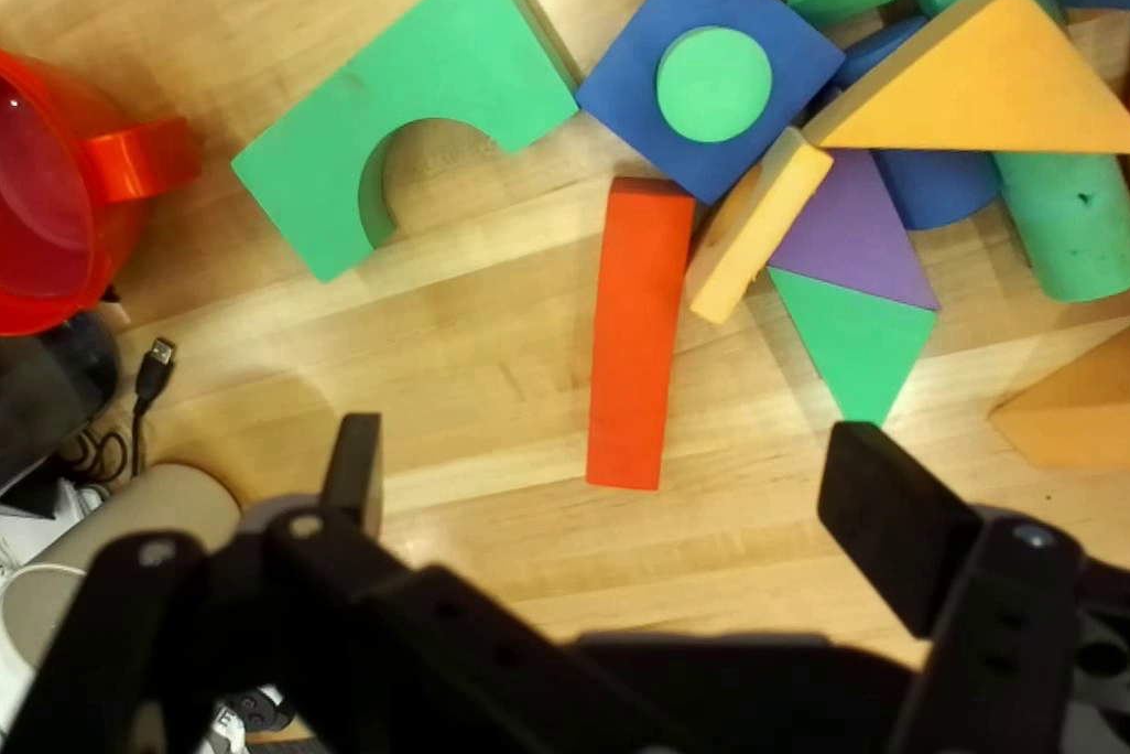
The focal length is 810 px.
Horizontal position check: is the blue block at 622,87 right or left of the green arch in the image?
Right

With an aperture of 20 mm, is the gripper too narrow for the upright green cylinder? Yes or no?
Yes

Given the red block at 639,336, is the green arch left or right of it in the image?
Left

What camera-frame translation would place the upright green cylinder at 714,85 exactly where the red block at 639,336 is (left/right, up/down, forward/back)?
Left: 5 mm / down: 85 mm / forward: 95 mm

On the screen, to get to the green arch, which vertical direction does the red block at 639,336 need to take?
Up

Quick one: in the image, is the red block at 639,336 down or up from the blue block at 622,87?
Down

